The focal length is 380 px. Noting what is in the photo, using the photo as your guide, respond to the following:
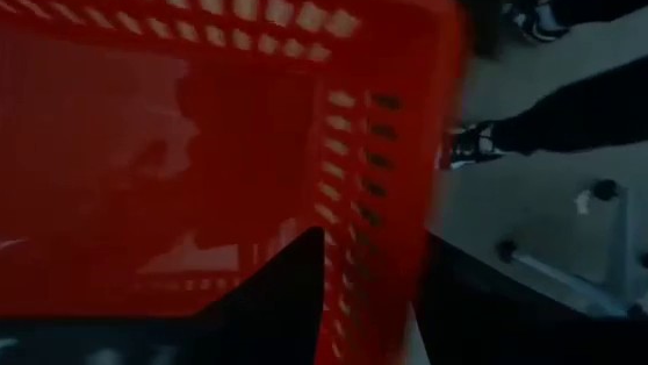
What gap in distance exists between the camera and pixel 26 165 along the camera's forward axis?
12.1 cm

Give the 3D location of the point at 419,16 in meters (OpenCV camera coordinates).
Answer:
(0.021, -0.037, 0.082)

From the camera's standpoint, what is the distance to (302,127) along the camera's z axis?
0.457 feet

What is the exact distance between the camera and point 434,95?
0.273 feet

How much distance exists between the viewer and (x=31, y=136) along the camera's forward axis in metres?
0.119

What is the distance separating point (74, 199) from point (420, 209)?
0.112 metres

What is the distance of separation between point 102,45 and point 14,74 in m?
0.026

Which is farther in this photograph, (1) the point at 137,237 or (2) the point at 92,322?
(1) the point at 137,237

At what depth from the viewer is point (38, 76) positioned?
11.6cm

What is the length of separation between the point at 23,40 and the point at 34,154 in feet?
0.112

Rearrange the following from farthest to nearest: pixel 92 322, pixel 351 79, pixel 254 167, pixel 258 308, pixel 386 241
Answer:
pixel 254 167 → pixel 351 79 → pixel 386 241 → pixel 258 308 → pixel 92 322

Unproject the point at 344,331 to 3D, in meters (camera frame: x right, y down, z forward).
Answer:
(0.006, 0.046, 0.117)

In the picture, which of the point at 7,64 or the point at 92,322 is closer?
the point at 92,322

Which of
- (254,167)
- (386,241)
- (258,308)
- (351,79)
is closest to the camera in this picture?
(258,308)

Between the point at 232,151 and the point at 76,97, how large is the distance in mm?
51

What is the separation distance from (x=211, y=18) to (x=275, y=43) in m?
0.020

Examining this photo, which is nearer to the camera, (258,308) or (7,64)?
(258,308)

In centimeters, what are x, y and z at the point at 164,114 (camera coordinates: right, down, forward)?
(-5.4, -2.3, 12.7)

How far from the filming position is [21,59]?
114mm

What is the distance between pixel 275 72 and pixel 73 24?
0.203 ft

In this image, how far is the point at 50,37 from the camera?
4.51 inches

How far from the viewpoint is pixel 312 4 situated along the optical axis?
0.084 meters

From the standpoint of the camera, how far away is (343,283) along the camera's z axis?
119mm
